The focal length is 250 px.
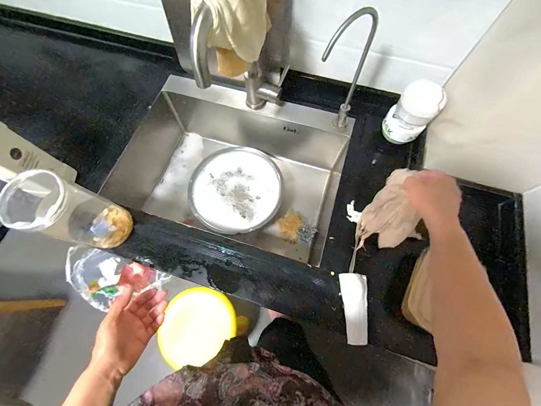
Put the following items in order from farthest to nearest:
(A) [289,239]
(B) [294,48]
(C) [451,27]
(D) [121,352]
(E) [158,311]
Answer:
(A) [289,239] → (B) [294,48] → (C) [451,27] → (E) [158,311] → (D) [121,352]

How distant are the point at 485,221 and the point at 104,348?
0.78m

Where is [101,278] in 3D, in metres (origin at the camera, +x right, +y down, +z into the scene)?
(-0.407, 0.181, 0.597)

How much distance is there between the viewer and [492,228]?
1.831 ft

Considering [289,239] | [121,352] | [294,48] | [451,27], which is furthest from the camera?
[289,239]

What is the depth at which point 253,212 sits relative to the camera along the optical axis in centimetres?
68.8

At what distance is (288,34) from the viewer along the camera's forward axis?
0.57 m

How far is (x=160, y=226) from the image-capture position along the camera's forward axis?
55.0 cm

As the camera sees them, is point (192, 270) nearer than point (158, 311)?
No

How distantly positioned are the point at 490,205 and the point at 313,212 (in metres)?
0.42

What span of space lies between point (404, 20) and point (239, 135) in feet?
1.77

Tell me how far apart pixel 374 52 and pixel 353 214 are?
1.249 feet

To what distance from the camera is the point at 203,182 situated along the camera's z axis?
2.338 feet

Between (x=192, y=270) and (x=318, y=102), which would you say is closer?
(x=192, y=270)

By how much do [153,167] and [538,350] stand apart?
3.311 feet

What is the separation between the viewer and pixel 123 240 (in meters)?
0.55

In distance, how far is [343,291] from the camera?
1.662 feet

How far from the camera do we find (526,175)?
0.52 metres

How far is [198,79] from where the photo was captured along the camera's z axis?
0.37 metres

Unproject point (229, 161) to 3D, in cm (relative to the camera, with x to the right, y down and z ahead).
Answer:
(-12.1, -12.3, 73.8)

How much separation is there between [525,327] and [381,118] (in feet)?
1.71

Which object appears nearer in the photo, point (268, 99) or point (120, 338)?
point (120, 338)

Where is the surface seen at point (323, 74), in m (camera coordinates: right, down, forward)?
(0.135, -0.326, 0.626)
